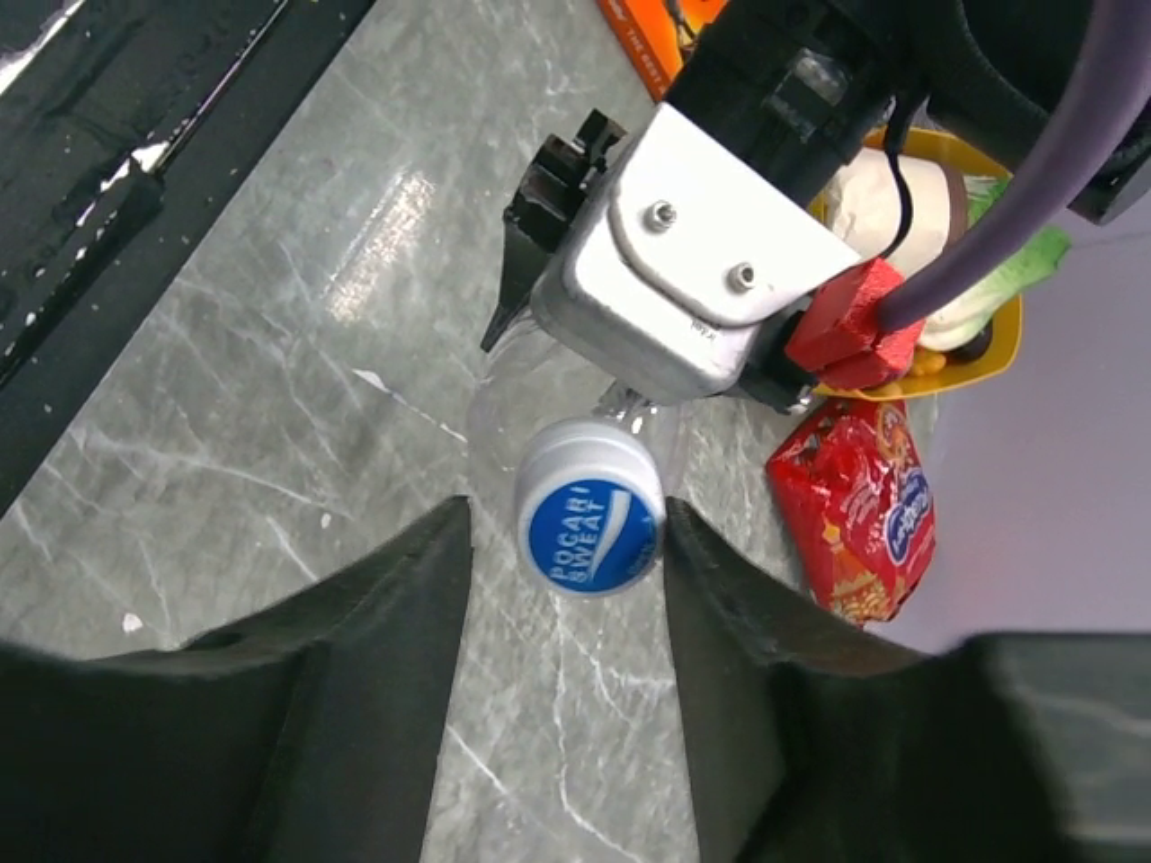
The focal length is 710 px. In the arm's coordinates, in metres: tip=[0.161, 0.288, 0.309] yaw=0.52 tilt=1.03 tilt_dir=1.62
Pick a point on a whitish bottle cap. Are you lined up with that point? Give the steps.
Whitish bottle cap: pixel (588, 489)
Where the gripper would land if lowered vertically: (563, 515)
Offset right in the picture ≈ -0.002 m
Offset up in the picture ≈ 0.006 m
Picture right, in the arm's axes = (cos(yaw), sin(yaw)) = (cos(0.52), sin(0.52)) = (0.868, 0.497)
Picture up, in the arm's axes = (-sin(yaw), cos(yaw)) = (-0.497, 0.868)
Move = offset right × picture right + offset up × picture up = -0.002 × (0.868, 0.497) + 0.006 × (-0.497, 0.868) = (-0.005, 0.004) m
New position = tip + move = (0.161, 0.288) + (-0.005, 0.004) = (0.156, 0.292) m
Length of the move = √((-0.005)² + 0.004²) = 0.006 m
Lined up (within 0.02 m)? 0.006 < 0.02, so yes
